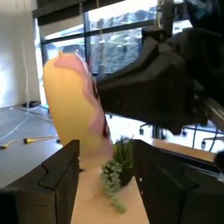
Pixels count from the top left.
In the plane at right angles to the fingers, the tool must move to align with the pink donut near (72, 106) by 0.020 m to the left and 0.020 m up.
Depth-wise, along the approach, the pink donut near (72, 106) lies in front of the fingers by 0.016 m.
